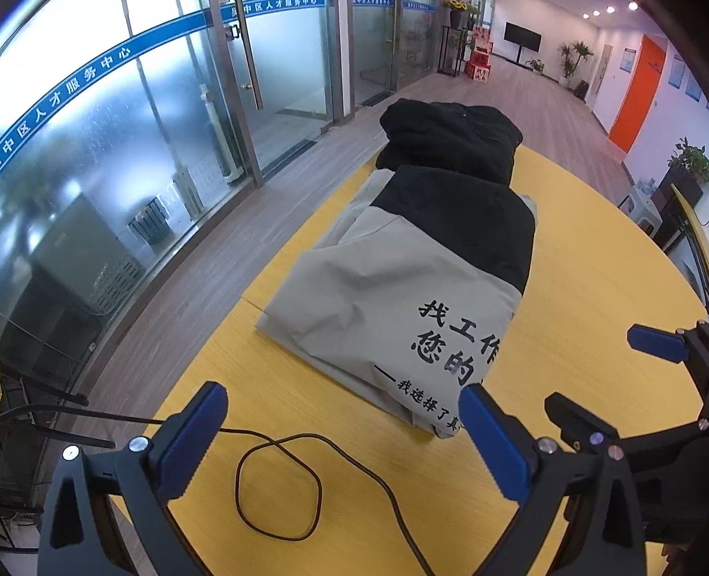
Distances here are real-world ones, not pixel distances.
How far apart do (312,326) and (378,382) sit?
0.307ft

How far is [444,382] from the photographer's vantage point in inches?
10.32

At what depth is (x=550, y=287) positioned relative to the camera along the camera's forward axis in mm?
392

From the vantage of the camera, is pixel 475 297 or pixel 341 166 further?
pixel 341 166

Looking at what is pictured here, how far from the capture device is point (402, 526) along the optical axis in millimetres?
230

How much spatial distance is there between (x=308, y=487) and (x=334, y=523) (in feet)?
0.181

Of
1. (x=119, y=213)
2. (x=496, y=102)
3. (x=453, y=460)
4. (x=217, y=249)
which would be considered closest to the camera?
(x=453, y=460)

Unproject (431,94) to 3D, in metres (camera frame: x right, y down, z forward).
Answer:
(0.965, -2.389, 2.783)

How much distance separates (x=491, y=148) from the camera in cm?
48.1

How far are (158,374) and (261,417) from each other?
52.56 inches

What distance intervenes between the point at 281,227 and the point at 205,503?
160.2 centimetres

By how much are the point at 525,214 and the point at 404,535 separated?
456mm

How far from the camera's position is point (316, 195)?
1813 millimetres

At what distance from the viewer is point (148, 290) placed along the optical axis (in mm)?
1386

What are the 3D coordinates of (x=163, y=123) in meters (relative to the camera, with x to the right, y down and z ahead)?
(-0.973, -0.874, 1.026)

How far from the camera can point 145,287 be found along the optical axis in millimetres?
1370

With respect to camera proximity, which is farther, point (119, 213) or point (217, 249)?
point (217, 249)

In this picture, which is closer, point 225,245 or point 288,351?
point 288,351

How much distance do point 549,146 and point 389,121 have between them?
3.134 m

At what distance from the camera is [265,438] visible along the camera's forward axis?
0.288m

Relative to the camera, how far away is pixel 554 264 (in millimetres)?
415

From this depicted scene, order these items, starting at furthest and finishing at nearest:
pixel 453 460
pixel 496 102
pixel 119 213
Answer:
1. pixel 496 102
2. pixel 119 213
3. pixel 453 460

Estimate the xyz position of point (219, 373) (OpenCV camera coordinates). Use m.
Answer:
(-0.177, 0.111, 0.328)
